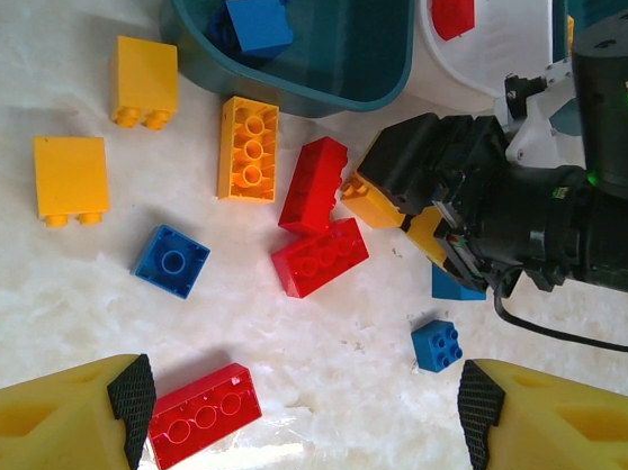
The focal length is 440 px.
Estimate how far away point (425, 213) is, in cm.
33.4
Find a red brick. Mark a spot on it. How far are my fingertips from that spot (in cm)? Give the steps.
Where the fingertips would meet: at (307, 378), depth ≈ 9.4 cm
Red brick: at (204, 414), depth ≈ 25.2 cm
Forward = object depth - fingertip depth = 25.2 - 9.4 = 15.8 cm
Right of the fingertips ≈ -5.8 cm
Down from the fingertips ≈ 7.9 cm
Distance = √(forward² + right² + down²) = √(15.8² + (-5.8)² + 7.9²) = 18.6 cm
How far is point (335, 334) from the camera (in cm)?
32.7
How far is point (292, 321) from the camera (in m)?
0.309
